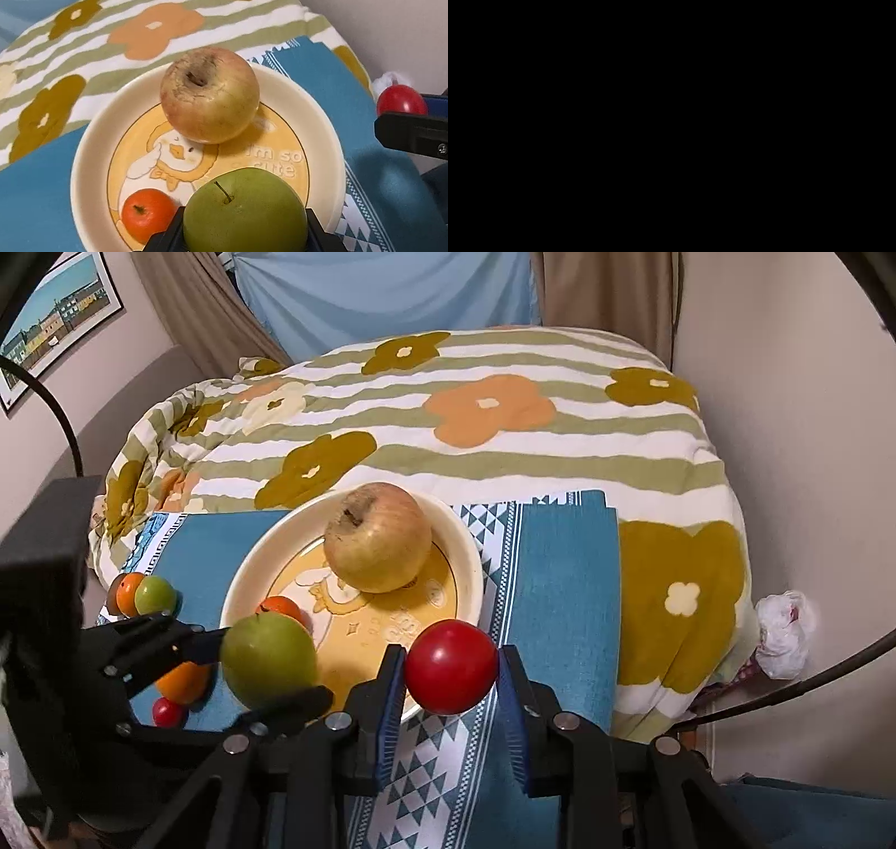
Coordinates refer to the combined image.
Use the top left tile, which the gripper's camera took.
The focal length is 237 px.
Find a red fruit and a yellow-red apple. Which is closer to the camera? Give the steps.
Red fruit: pixel (401, 100), depth ~ 9.4 cm
Yellow-red apple: pixel (209, 95), depth ~ 14.0 cm
Comparison: 9.4 < 14.0
Closer: red fruit
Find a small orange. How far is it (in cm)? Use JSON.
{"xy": [148, 214], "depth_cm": 13.0}
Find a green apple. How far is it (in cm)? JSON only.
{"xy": [245, 227], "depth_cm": 7.5}
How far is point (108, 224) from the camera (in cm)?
14.4
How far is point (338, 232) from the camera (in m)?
0.162
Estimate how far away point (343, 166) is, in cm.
14.9
